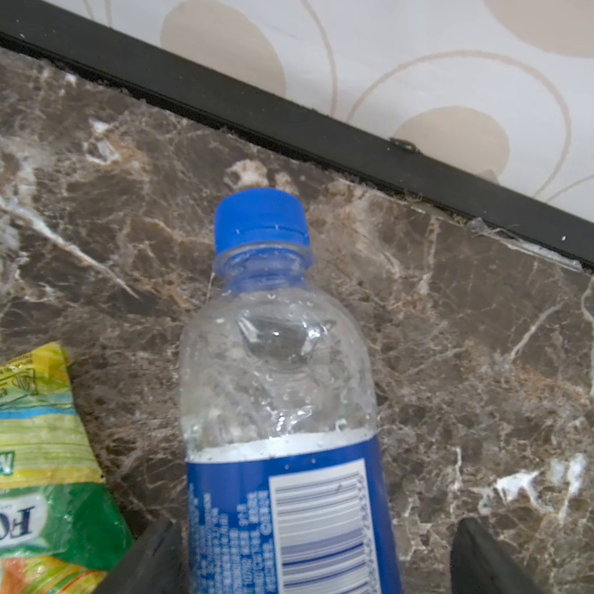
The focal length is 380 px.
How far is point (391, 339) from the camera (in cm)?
15.4
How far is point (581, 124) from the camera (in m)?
0.160
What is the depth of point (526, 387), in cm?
16.2
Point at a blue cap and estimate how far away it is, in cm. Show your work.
Position in the image: (259, 216)
Endpoints: (214, 223), (305, 215)
Size in pixels = sqrt((305 - 214)^2 + (223 - 215)^2) = 91 px
Real size ≈ 2.8 cm
Depth = focal length * real size / size in pixels = 380 * 2.8 / 91 = 11.7 cm
